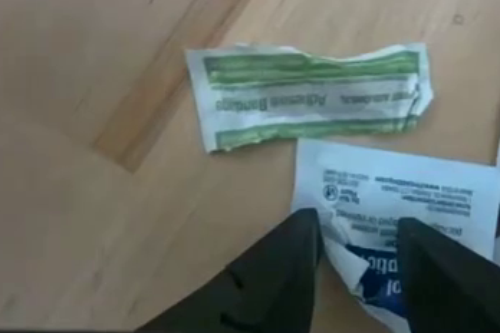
How far must you still advance to be level with the green-striped packet? Answer in a sentence. Answer: The gripper's remaining advance to be level with the green-striped packet is 0.6 centimetres.
how much to move the arm left or right and up or down so it lines up with the green-striped packet
Answer in a sentence. Answer: Pointing the fingers straight at the green-striped packet calls for a shift of 0.9 centimetres to the left and 3.2 centimetres up.
